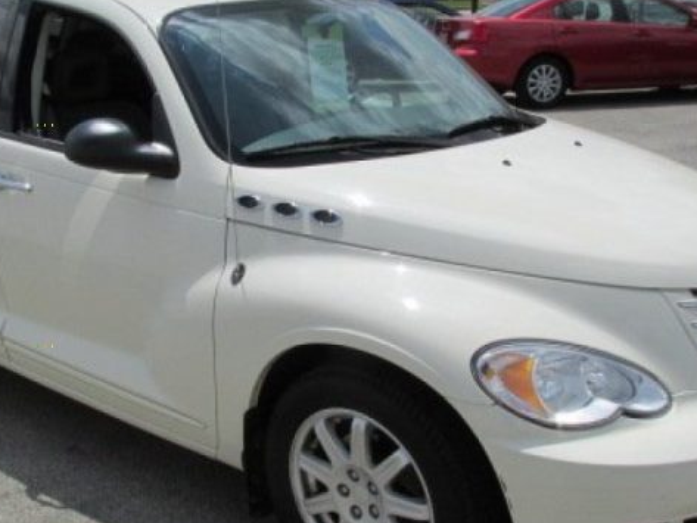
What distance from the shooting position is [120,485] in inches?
147

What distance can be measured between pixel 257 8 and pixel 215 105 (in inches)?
23.5

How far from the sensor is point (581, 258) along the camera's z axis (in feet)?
8.77

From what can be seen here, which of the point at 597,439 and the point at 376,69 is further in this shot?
the point at 376,69

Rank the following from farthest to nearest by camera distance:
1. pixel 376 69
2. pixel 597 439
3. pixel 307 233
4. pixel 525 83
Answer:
pixel 525 83
pixel 376 69
pixel 307 233
pixel 597 439

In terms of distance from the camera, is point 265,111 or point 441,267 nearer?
point 441,267

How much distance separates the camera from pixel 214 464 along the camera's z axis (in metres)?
3.91

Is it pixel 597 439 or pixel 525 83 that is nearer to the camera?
pixel 597 439

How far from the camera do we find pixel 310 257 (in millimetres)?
2907

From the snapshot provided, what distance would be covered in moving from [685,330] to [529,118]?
1.57 metres

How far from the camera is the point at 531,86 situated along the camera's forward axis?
13.5 m

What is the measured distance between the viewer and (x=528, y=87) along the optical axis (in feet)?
44.4

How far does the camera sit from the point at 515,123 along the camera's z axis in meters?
3.85

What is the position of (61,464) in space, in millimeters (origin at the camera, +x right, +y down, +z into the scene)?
(-1084, 767, 3876)

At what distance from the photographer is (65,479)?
376cm

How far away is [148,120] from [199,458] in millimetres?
1306

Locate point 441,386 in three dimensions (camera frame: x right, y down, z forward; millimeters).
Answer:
(230, 310, 2562)

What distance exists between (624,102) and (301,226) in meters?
12.3

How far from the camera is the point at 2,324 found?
383 centimetres

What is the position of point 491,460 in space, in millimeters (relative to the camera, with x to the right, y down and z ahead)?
(351, 489, 2543)

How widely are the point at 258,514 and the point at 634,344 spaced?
1.28m

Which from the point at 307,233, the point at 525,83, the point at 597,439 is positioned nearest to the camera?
the point at 597,439

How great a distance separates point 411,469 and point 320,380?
1.13 feet
